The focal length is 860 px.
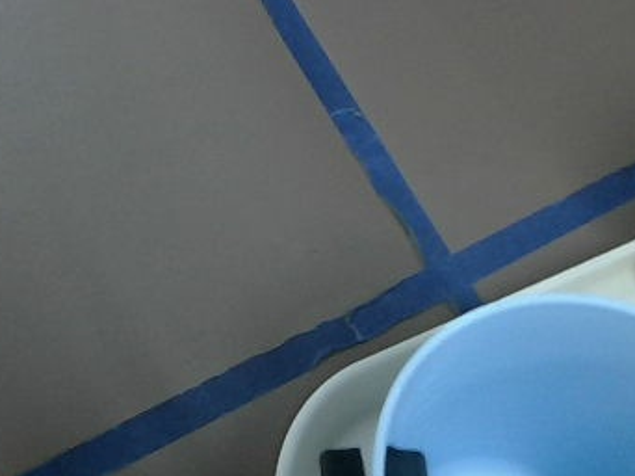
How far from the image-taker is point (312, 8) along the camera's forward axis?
0.891 feet

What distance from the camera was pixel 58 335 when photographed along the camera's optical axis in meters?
0.221

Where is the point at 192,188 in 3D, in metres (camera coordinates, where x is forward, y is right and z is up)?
(0.242, -0.035, 0.014)

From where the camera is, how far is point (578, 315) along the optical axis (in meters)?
0.167

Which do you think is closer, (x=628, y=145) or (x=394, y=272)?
(x=394, y=272)

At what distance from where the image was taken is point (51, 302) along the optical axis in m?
0.224

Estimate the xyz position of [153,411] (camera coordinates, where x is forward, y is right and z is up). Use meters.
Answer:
(0.218, -0.041, -0.043)

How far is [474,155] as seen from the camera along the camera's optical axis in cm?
26.0

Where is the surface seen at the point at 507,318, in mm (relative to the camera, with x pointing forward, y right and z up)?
(166, 36, -15)

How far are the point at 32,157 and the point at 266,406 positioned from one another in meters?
0.095

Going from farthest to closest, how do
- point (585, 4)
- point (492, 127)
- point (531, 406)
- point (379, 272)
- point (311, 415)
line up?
point (585, 4)
point (492, 127)
point (379, 272)
point (311, 415)
point (531, 406)

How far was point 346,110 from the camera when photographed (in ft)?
0.851

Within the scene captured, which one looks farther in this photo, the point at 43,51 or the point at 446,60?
the point at 446,60

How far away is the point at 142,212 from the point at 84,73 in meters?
0.048

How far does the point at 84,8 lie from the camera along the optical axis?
25.8 cm

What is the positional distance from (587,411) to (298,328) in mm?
80

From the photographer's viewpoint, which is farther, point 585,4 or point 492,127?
point 585,4

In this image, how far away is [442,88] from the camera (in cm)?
26.8

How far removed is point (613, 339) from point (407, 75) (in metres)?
0.125

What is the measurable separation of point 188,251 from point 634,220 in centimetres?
13.3

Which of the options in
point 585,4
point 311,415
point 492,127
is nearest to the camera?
point 311,415

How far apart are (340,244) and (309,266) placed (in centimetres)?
1.1

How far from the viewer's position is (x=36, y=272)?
22.7cm
